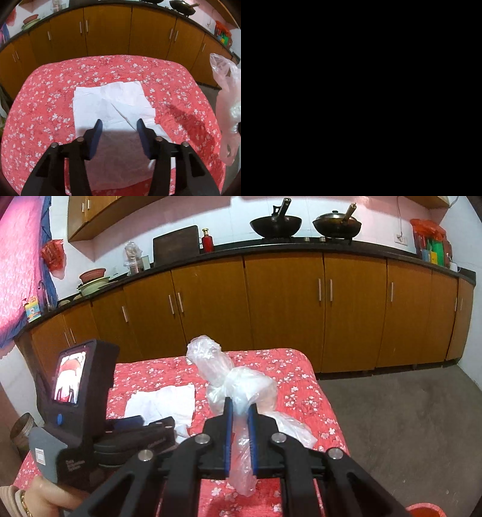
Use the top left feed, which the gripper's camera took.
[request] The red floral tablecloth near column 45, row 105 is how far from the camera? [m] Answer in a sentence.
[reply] From the lens, the red floral tablecloth near column 45, row 105 is about 0.136 metres away.
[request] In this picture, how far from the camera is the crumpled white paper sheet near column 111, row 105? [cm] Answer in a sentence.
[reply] The crumpled white paper sheet near column 111, row 105 lies at roughly 14.1 centimetres from the camera.
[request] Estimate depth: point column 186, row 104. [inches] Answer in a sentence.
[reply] In this image, the depth of point column 186, row 104 is roughly 6.0 inches.
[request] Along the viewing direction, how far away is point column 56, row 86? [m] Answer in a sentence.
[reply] The depth of point column 56, row 86 is 0.169 metres.
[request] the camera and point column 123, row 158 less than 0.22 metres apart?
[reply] yes
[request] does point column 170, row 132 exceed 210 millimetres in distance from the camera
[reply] no
